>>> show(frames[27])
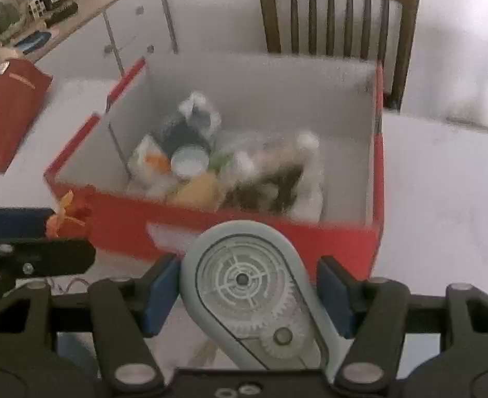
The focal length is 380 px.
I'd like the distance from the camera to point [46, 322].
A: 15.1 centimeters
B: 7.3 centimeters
B
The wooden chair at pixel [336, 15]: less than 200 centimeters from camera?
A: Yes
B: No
A
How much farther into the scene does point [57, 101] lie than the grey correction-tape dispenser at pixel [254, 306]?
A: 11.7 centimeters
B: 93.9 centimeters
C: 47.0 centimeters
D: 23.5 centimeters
C
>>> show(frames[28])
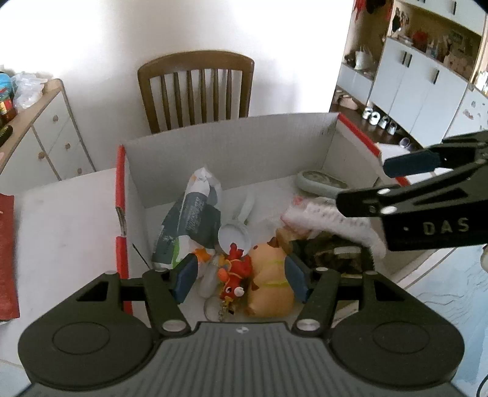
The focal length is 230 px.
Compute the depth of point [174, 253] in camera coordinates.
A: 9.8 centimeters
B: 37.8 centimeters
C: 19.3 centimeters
C
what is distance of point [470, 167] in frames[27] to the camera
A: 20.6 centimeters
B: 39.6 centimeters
B
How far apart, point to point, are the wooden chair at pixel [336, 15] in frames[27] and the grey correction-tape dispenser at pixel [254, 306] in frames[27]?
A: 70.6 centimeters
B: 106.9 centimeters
B
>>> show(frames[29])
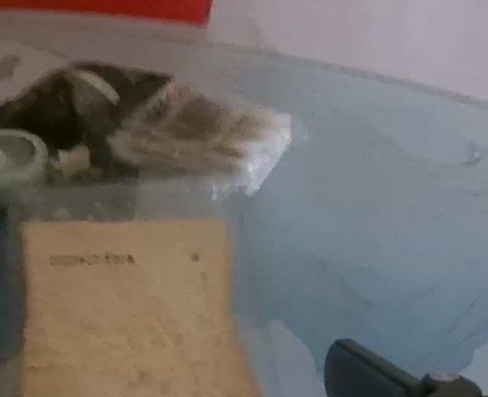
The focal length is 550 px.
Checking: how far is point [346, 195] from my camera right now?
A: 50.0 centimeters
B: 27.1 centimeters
B
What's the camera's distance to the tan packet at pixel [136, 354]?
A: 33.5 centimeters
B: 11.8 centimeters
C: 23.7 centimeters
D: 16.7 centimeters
D
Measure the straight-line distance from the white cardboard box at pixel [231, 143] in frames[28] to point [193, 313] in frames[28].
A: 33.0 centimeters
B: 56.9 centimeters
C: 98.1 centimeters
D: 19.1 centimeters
D
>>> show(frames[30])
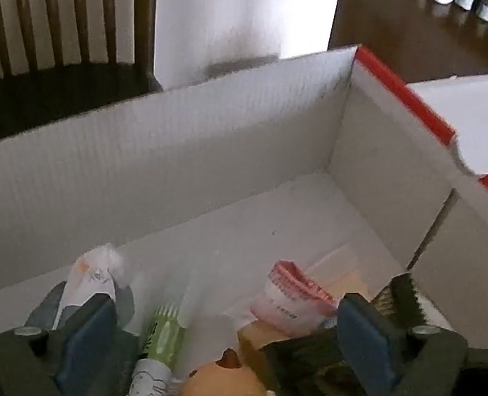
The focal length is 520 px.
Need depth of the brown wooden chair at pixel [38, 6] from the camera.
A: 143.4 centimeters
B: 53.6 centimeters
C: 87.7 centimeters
C
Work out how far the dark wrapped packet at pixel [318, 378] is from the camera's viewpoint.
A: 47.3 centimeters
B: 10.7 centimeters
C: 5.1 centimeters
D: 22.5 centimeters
D
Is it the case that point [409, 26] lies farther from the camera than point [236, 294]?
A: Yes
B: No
A
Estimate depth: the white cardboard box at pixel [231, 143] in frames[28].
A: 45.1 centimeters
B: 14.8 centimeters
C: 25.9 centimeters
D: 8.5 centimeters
C
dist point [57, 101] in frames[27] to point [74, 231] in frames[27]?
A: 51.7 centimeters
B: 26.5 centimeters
A
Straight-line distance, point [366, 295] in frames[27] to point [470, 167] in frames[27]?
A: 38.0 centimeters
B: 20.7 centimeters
A
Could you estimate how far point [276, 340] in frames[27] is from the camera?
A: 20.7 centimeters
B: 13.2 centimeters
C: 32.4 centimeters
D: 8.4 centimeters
B
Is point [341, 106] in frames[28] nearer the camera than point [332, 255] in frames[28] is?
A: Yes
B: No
B
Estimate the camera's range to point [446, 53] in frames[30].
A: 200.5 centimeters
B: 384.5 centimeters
A
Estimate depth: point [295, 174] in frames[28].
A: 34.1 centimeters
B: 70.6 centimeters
A
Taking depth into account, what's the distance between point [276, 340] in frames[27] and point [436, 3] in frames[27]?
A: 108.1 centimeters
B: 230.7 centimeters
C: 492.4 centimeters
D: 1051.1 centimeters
A
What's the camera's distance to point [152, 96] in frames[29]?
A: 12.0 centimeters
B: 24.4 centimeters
B
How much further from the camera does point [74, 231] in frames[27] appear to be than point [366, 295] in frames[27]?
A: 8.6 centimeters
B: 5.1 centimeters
A
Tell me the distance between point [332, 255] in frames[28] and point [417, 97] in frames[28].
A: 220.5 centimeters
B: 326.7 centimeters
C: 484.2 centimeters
A
